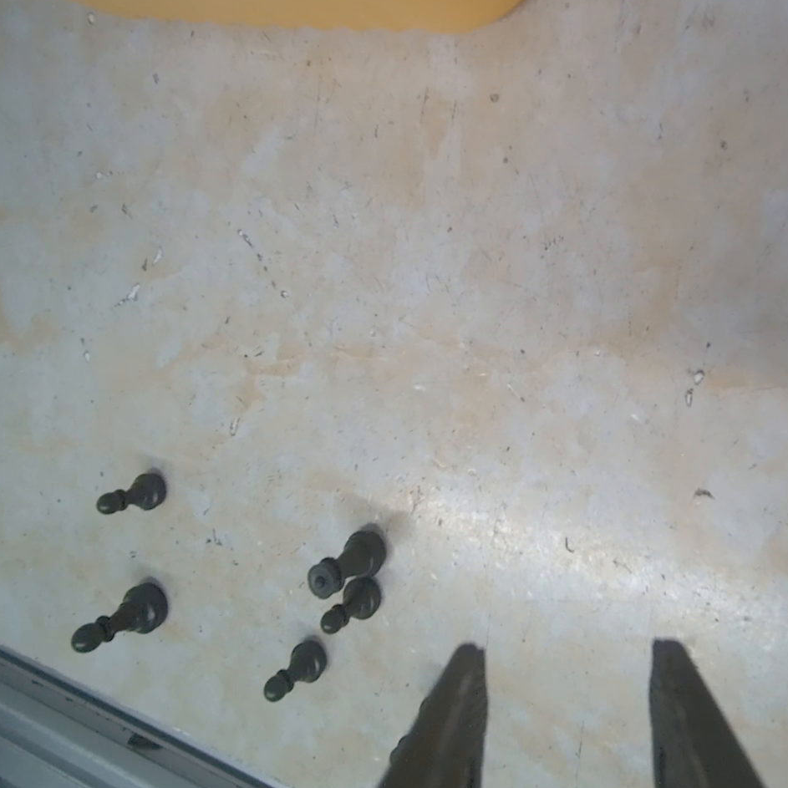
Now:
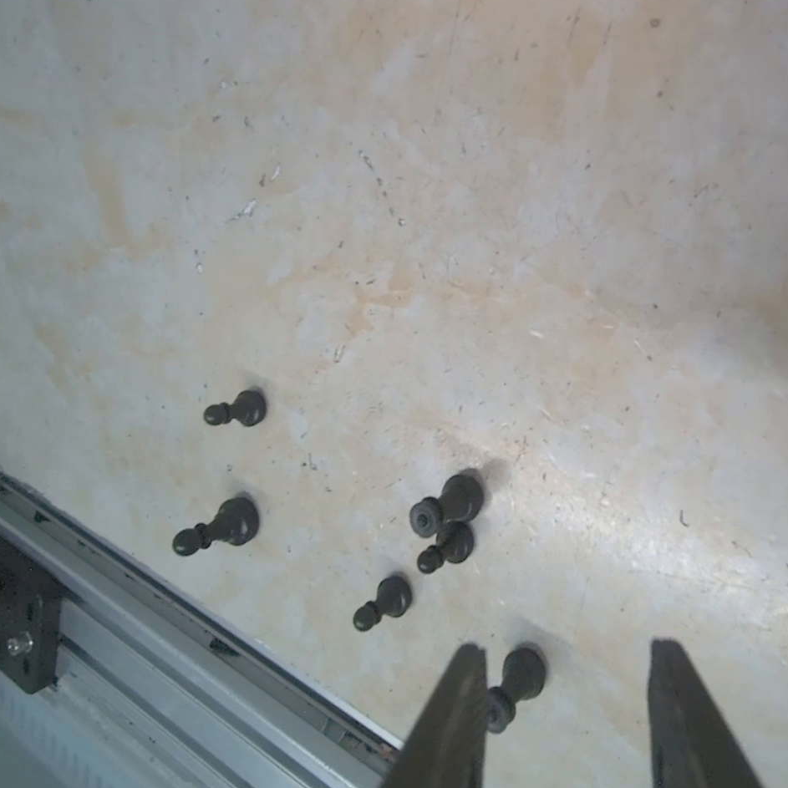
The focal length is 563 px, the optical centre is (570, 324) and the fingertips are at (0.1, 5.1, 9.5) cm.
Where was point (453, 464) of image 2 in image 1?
[354, 522]
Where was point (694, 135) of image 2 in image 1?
[539, 195]
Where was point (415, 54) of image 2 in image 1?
[283, 136]
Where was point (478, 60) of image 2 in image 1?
[341, 139]
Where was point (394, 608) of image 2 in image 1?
[308, 673]
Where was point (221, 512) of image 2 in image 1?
[125, 601]
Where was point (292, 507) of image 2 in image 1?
[200, 586]
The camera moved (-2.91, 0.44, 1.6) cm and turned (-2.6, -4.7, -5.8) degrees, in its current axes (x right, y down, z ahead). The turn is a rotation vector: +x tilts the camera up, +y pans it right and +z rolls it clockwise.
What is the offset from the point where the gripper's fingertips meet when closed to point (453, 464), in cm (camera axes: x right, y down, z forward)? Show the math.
In image 1: (354, 522)
Lens distortion: small
Without the rotation = (354, 522) rotated by (2.6, 4.7, 5.8) degrees = (391, 469)
Disparity in x = 391 − 453 = -62 px
Pixels from centre = 391 − 570 = -179 px
Depth = (focal length × move right − pixels from centre × move ahead) / disparity = (563 × (-2.91) − (-179) × 1.6) / (-62) = (-1638.33 − (-286.4)) / (-62) = -1351.93 / (-62) = 21.8 cm
Right of the camera ≈ -4.5 cm
Down from the camera ≈ 5.1 cm
Offset = (right, down, depth) − fingertips = (-4.5, 5.1, 21.8) − (0.1, 5.1, 9.5) = (-4.6, 0.0, 12.3) cm
Between the fingers? no
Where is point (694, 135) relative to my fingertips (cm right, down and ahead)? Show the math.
In image 1: (539, 195)
Lens distortion: small
Without the rotation = (539, 195) rotated by (2.6, 4.7, 5.8) degrees = (600, 168)
Disparity in x = 600 − 694 = -94 px
Pixels from centre = 600 − 570 = 30 px
Depth = (focal length × move right − pixels from centre × move ahead) / disparity = (563 × (-2.91) − 30 × 1.6) / (-94) = (-1638.33 − 48) / (-94) = -1686.33 / (-94) = 17.9 cm
Right of the camera ≈ 4.0 cm
Down from the camera ≈ -5.6 cm
Offset = (right, down, depth) − fingertips = (4.0, -5.6, 17.9) − (0.1, 5.1, 9.5) = (3.9, -10.7, 8.4) cm
Between the fingers? no
